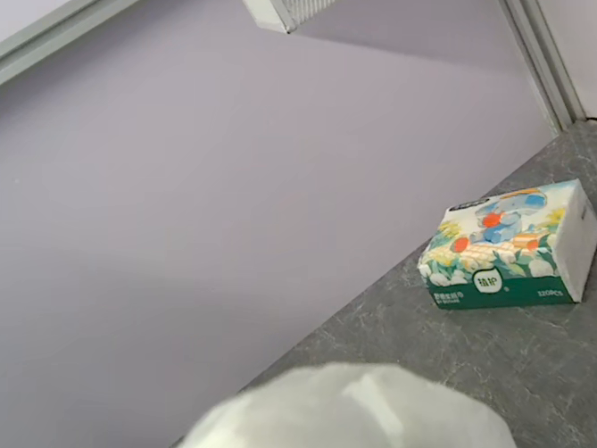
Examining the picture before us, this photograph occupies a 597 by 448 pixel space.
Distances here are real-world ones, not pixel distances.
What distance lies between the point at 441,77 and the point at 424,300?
0.250 m

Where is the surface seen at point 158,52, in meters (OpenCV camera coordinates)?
(-0.134, -0.165, 0.626)

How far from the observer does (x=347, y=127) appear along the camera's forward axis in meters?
0.674

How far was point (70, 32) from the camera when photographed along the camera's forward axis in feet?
1.942

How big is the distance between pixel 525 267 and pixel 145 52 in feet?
1.364

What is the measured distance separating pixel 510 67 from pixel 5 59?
1.753 feet

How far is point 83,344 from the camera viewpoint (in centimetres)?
67.9

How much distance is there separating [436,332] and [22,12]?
1.562 feet

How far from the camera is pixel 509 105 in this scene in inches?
27.67

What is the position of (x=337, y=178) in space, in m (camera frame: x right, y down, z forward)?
(0.050, -0.051, 0.684)

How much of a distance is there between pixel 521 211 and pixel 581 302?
8.5 centimetres

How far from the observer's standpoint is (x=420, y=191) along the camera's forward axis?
70.4 cm

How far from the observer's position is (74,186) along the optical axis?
2.106 feet

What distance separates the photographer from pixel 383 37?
2.166 feet

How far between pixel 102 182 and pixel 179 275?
119mm

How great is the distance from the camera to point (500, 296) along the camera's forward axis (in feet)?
1.664

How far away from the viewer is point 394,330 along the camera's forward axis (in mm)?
597

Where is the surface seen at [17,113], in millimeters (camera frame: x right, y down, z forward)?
(-258, -102, 618)
